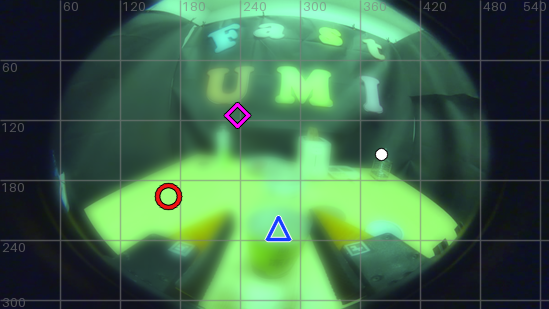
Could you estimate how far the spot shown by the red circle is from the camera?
Around 326 mm
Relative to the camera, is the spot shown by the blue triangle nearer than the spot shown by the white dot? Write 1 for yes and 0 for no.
1
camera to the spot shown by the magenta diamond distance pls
Around 812 mm
